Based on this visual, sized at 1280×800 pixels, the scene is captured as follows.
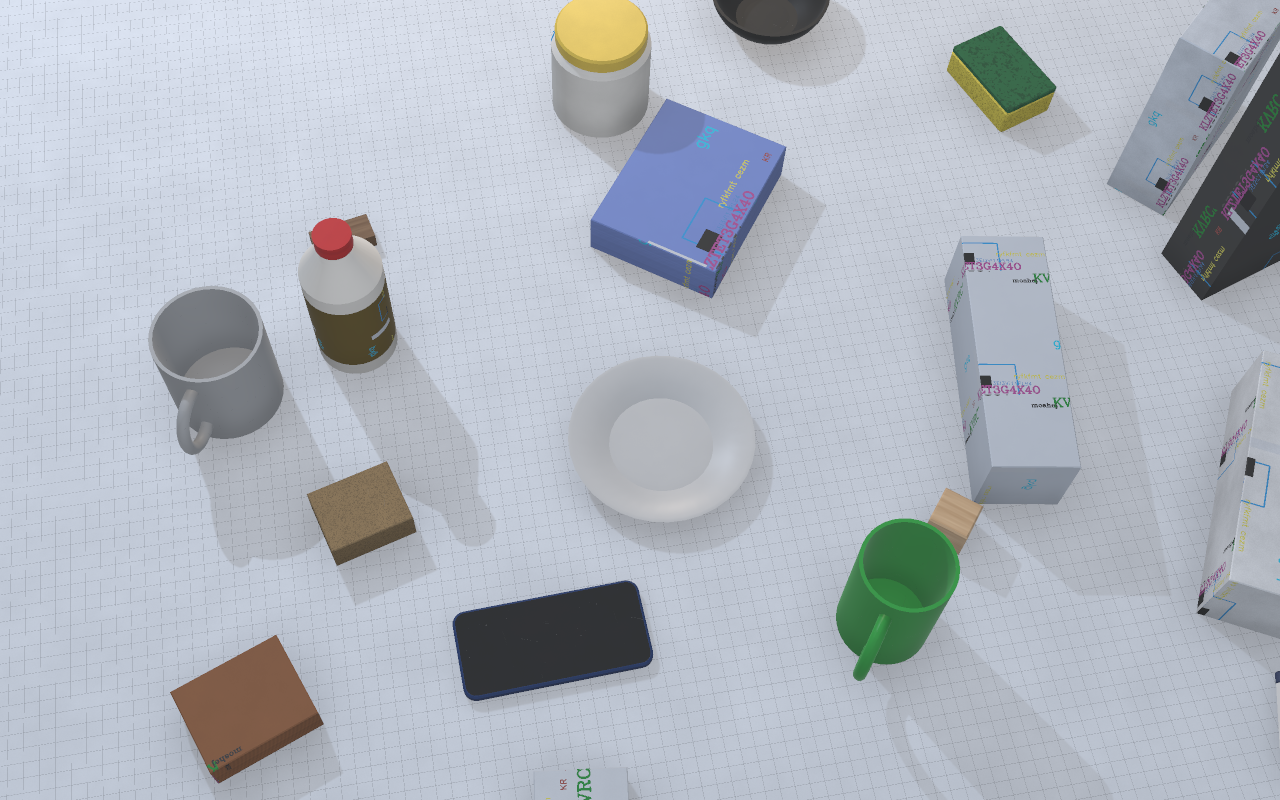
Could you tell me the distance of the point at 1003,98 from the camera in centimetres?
138.8

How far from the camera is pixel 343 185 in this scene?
135.8cm

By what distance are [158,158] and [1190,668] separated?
0.98 metres

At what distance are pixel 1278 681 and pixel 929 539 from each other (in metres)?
0.30

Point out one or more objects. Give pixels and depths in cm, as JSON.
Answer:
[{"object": "phone", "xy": [551, 640], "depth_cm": 115.0}, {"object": "mug", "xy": [211, 349], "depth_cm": 126.3}]

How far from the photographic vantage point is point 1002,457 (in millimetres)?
1170

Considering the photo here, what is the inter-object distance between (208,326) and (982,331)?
2.066ft

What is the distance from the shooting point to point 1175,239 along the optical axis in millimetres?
1324

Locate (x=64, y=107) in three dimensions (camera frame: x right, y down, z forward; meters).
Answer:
(-0.529, -0.269, 1.390)

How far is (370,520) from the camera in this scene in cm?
117.1

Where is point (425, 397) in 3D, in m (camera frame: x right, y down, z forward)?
(-0.178, -0.002, 1.257)

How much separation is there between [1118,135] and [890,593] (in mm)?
526

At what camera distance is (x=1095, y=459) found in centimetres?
124.9

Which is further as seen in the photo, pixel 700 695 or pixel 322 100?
pixel 322 100

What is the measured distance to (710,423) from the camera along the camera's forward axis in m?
1.25

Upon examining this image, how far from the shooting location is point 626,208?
1.30 m

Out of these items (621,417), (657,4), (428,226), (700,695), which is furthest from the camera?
(657,4)

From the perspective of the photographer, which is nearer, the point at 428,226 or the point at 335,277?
the point at 335,277
